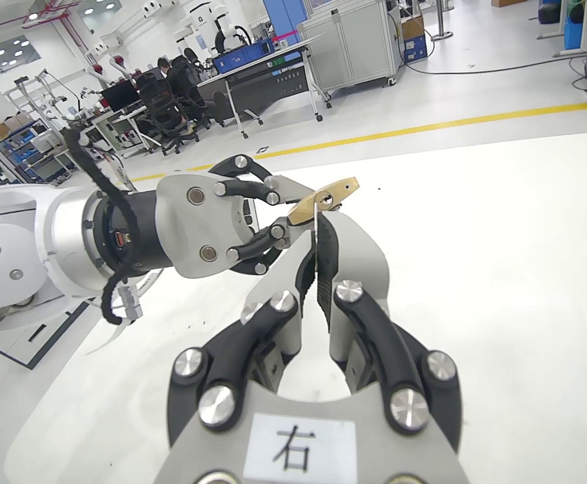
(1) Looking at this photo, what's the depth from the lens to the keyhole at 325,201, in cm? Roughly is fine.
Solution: The keyhole at 325,201 sits about 17 cm away.
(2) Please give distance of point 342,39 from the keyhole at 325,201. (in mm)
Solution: I get 3155 mm.
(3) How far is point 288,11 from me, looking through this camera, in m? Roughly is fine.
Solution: Depth: 3.24 m.
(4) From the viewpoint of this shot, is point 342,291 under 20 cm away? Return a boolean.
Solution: True
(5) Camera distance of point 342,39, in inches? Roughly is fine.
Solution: 99 in.
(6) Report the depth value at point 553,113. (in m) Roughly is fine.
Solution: 1.39 m, roughly.
